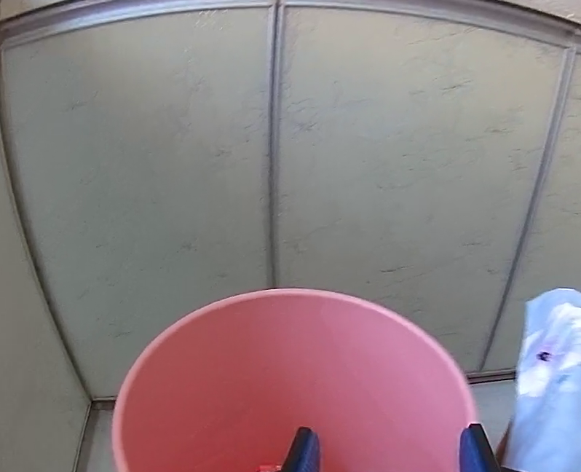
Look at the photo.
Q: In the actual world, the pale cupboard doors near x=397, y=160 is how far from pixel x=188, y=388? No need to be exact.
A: 41 centimeters
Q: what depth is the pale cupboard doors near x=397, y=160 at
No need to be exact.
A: 59 centimeters
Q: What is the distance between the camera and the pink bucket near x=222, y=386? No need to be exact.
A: 35 centimeters
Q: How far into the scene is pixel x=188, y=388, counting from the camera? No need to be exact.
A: 33 centimeters
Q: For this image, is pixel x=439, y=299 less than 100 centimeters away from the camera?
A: yes
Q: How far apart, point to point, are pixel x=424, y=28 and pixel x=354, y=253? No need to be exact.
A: 34 centimeters
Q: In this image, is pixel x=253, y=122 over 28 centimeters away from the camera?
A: yes
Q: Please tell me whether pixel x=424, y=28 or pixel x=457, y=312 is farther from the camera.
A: pixel x=457, y=312
